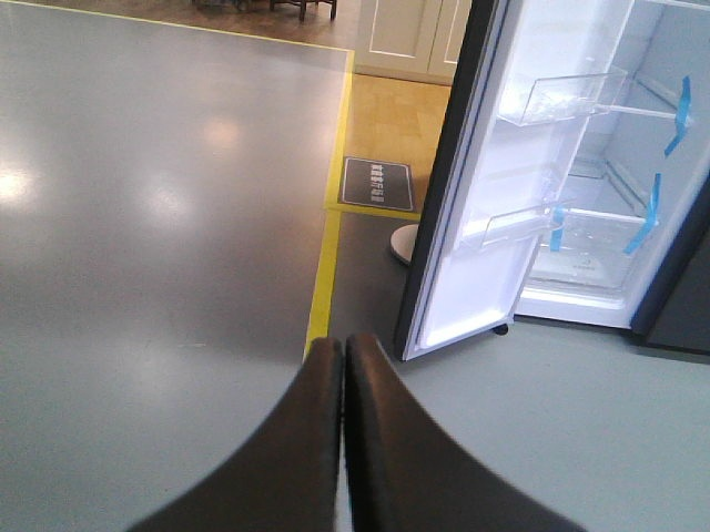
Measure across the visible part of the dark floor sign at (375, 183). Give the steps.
Actual size ≈ 28.5 cm
Edge pixels: (343, 179), (411, 188)
Apparent size = √((411 − 343)² + (188 − 179)²) = 69 px
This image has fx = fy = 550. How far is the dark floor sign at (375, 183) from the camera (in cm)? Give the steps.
Distance from the camera = focal length × actual size / apparent size = 550 × 28.5 / 69 = 227.2 cm
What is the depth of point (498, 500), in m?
0.063
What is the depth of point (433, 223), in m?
1.135
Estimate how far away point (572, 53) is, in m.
1.069
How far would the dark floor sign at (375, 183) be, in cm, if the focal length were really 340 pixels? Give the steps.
Distance from the camera = focal length × actual size / apparent size = 340 × 28.5 / 69 = 140.4 cm
